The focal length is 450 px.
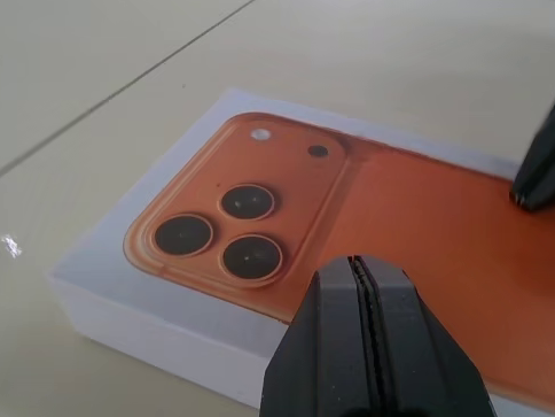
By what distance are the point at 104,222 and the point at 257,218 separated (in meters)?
0.040

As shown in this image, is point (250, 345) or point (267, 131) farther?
point (267, 131)

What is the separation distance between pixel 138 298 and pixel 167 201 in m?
0.032

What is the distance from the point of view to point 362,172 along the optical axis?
0.451ft

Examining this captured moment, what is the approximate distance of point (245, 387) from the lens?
10.6cm

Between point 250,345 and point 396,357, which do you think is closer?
point 396,357

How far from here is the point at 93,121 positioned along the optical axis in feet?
0.677

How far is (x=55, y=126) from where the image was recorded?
0.203m

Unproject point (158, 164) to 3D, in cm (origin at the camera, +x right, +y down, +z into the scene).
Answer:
(-3.5, -1.3, 14.0)

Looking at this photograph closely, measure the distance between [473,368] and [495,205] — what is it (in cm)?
7.7

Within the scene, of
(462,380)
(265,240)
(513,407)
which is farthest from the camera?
(265,240)

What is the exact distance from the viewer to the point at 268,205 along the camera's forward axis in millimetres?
128

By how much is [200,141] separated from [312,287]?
80 millimetres

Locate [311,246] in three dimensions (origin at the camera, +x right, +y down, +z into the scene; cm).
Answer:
(0.9, 1.0, 11.6)

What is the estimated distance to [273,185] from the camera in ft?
0.439

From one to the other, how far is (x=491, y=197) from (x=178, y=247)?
0.293 feet

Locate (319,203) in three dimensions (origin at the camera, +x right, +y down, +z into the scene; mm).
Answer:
(12, -1, 128)

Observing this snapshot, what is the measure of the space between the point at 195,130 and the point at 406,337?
110 mm

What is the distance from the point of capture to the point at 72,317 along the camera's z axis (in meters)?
0.120

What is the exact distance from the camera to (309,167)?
0.139 m

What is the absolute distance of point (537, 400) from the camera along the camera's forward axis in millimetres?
86

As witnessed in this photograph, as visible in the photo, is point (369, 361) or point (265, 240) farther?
point (265, 240)

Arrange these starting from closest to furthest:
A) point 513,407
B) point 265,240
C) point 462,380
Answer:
point 462,380 < point 513,407 < point 265,240
